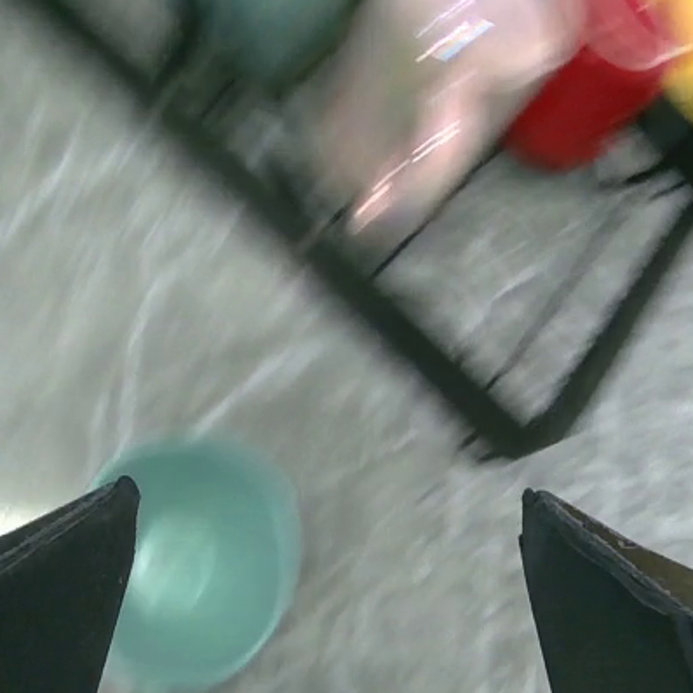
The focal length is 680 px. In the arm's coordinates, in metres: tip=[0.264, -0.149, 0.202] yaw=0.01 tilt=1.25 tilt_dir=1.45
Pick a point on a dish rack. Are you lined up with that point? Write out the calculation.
Dish rack: pixel (188, 110)
Spot straight below the gripper: (189, 584)
Error right in the picture ≈ -0.031 m
Error up in the picture ≈ 0.207 m
Picture right, in the arm's axes = (cos(yaw), sin(yaw)) = (cos(0.01), sin(0.01)) = (1.000, 0.010)
Picture up, in the arm's axes = (-sin(yaw), cos(yaw)) = (-0.010, 1.000)
Move = error right · picture right + error up · picture up = -0.031 · (1.000, 0.010) + 0.207 · (-0.010, 1.000) = (-0.033, 0.207) m
New position = tip + move = (0.264, -0.149) + (-0.033, 0.207) = (0.231, 0.058) m
Length of the move = √((-0.033)² + 0.207²) = 0.210 m
Lined up (within 0.02 m)? 0.210 ≥ 0.02, so no
